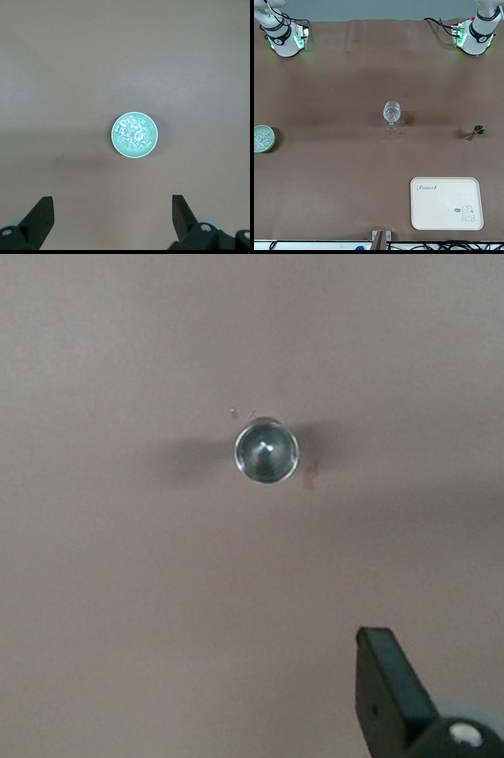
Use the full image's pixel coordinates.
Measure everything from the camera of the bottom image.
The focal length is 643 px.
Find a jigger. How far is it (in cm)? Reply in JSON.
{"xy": [263, 451], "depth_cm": 48.6}
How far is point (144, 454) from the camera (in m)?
0.604
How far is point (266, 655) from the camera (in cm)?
61.8
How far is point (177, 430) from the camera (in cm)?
60.1
